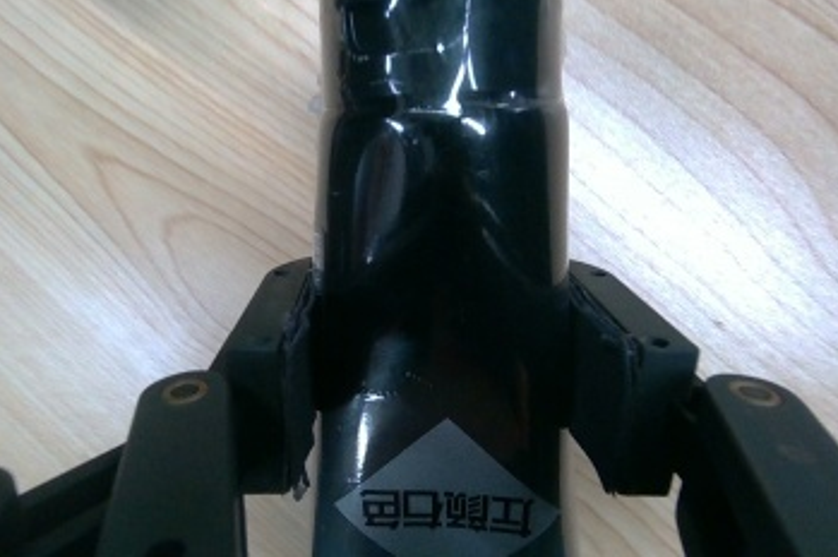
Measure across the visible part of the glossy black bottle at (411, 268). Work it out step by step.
True size ≈ 3.9 cm
Edge pixels: (315, 268), (565, 268)
Size in the image = 565 − 315 = 250 px
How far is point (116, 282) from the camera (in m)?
0.15
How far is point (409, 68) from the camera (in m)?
0.07
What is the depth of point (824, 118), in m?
0.12
